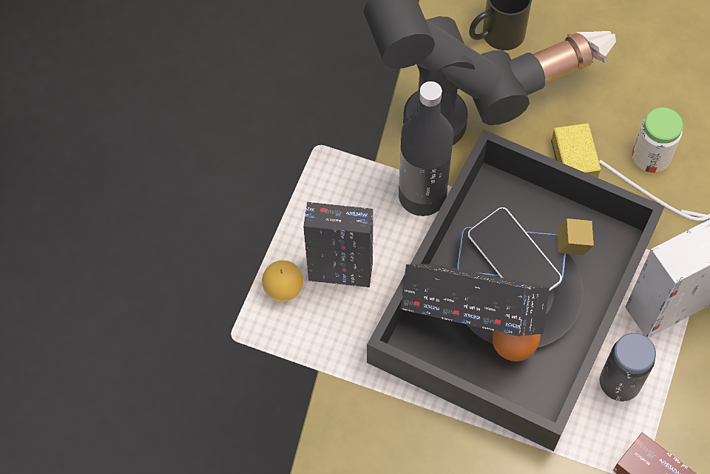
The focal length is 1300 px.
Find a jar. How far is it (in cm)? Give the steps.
Location: (657, 139)
Edges: (639, 132), (676, 147)
Size in the image = sqrt((676 - 639)^2 + (147 - 132)^2) = 40 px
Actual size ≈ 6.0 cm
Depth = focal length * actual size / size in the image = 1300 * 6.0 / 40 = 195.0 cm
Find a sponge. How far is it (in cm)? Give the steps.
Location: (576, 148)
Edges: (556, 157), (594, 147)
Size in the image = sqrt((594 - 556)^2 + (157 - 147)^2) = 39 px
Actual size ≈ 6.3 cm
Depth = focal length * actual size / size in the image = 1300 * 6.3 / 39 = 210.0 cm
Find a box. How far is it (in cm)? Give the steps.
Location: (475, 299)
Edges: (403, 285), (545, 314)
Size in the image = sqrt((545 - 403)^2 + (314 - 285)^2) = 145 px
Actual size ≈ 21.3 cm
Depth = focal length * actual size / size in the image = 1300 * 21.3 / 145 = 191.0 cm
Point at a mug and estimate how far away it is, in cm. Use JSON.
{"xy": [503, 24], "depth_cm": 211.6}
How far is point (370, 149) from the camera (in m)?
3.008
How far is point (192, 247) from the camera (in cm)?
289.9
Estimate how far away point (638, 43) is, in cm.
218.2
